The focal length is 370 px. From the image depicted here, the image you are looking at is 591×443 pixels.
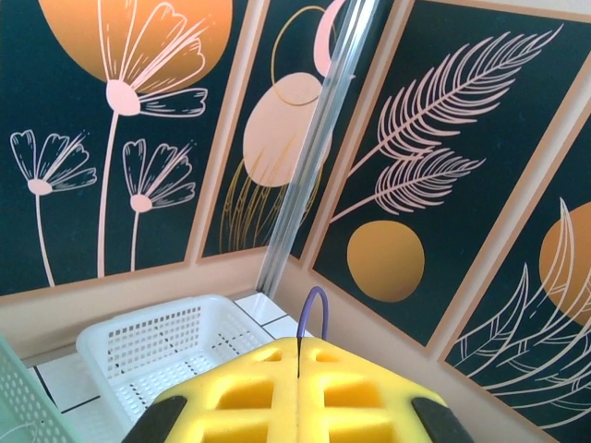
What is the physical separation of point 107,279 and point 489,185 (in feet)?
2.239

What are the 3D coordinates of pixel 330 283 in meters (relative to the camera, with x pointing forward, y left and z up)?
(0.871, -0.087, -0.143)

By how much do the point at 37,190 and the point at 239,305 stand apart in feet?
1.603

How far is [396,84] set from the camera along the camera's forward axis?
724mm

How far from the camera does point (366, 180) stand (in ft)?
2.586

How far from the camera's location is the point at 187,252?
2.399 ft

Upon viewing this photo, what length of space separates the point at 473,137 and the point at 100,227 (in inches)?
25.45

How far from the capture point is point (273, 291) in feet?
3.198

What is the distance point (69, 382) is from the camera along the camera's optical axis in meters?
0.540

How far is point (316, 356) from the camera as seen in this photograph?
0.081 meters

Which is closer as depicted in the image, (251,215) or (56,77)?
(56,77)

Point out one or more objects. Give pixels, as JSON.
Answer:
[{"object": "thin dark cable", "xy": [301, 325]}]

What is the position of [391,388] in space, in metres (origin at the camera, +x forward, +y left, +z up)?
(0.067, -0.018, -0.031)

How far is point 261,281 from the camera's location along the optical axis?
969 mm

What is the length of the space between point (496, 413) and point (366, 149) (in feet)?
1.838

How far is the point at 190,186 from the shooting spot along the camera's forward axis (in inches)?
25.94

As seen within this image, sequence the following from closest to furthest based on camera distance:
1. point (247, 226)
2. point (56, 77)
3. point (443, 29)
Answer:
point (56, 77) < point (443, 29) < point (247, 226)
